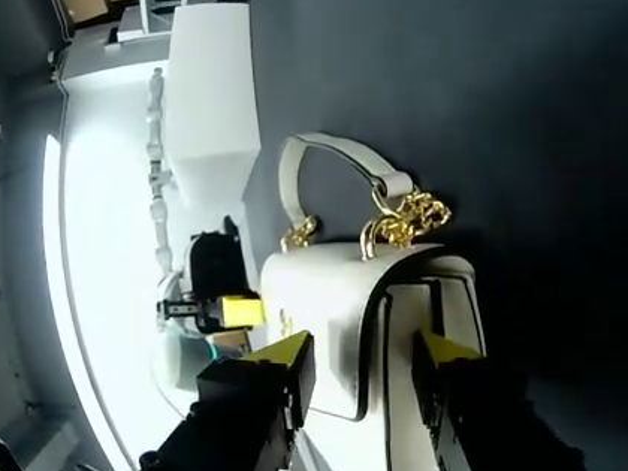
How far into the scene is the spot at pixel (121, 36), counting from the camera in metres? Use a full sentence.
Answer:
From the lens, the spot at pixel (121, 36) is about 2.331 m away.
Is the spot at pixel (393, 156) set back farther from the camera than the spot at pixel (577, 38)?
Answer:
Yes
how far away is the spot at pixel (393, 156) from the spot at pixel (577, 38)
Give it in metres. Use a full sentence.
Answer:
From the spot at pixel (577, 38) to the spot at pixel (393, 156) it is 0.106 m.
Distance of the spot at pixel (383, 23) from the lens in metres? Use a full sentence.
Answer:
The scene depth at the spot at pixel (383, 23) is 0.135 m.
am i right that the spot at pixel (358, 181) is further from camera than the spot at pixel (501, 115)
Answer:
Yes
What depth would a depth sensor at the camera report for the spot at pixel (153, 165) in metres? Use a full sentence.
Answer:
The range from the camera to the spot at pixel (153, 165) is 1.913 m.
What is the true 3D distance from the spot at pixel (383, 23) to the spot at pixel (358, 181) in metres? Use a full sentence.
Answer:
The segment joining the spot at pixel (383, 23) and the spot at pixel (358, 181) has a length of 0.095 m.
